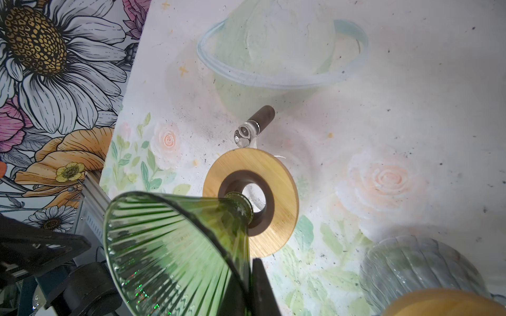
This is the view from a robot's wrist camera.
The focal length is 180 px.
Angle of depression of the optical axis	67°
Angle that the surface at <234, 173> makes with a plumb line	89°
